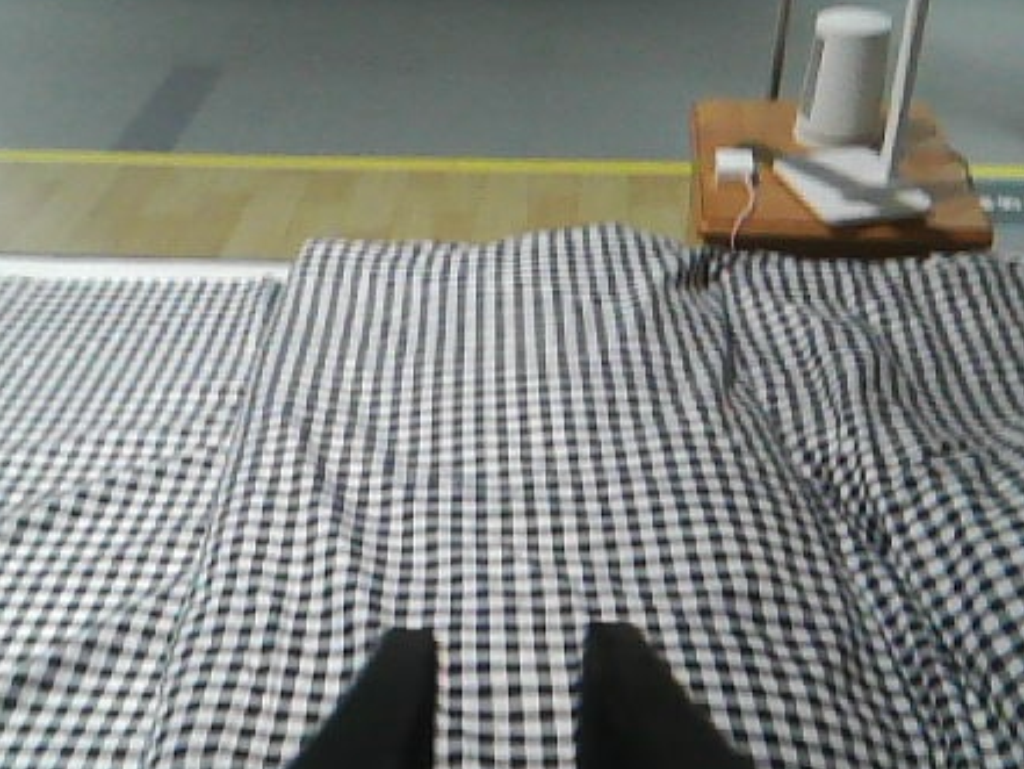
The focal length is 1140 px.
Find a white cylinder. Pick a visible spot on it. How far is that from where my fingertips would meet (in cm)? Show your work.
Where the fingertips would meet: pixel (511, 712), depth ≈ 12.0 cm
White cylinder: pixel (841, 112), depth ≈ 175.3 cm
Forward = object depth - fingertip depth = 175.3 - 12.0 = 163.3 cm
Right of the fingertips ≈ 50.4 cm
Down from the fingertips ≈ -50.9 cm
Distance = sqrt(forward^2 + right^2 + down^2) = sqrt(163.3^2 + 50.4^2 + (-50.9)^2) = 178.3 cm
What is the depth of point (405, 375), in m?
1.15
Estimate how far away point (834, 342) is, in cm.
122.8
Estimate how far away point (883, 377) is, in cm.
116.3
